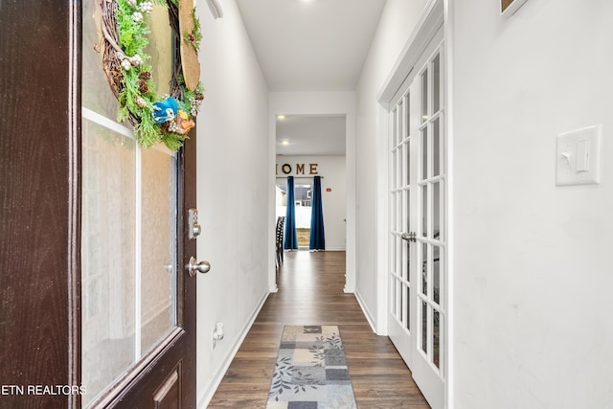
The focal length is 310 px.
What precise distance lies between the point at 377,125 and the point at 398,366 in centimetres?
194

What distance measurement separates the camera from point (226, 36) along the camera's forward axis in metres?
2.15

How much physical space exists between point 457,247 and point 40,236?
1.28 metres

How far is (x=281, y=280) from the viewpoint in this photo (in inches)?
193

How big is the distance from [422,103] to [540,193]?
4.25 feet

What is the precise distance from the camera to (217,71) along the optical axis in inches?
77.0

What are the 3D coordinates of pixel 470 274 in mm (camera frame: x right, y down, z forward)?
(605, 257, 1146)

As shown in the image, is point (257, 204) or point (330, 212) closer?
point (257, 204)

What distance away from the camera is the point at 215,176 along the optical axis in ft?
6.31

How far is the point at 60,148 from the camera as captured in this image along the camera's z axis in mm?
521

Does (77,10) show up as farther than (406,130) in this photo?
No

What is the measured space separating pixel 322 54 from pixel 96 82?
116 inches

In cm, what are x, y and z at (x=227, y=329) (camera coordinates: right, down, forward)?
(-55, 87, 217)

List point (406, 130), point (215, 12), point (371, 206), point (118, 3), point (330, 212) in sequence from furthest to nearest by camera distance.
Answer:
point (330, 212), point (371, 206), point (406, 130), point (215, 12), point (118, 3)

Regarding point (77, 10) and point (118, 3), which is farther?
point (118, 3)

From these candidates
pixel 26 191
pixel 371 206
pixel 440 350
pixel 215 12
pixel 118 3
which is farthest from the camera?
pixel 371 206

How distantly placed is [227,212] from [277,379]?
45.3 inches

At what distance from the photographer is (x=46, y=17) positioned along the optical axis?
19.7 inches

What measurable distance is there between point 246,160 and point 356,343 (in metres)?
1.84

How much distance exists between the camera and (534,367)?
2.68ft

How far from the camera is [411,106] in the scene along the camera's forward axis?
2.12 meters

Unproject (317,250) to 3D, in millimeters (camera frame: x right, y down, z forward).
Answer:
(304, 1269, 8602)

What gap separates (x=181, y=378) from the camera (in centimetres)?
101
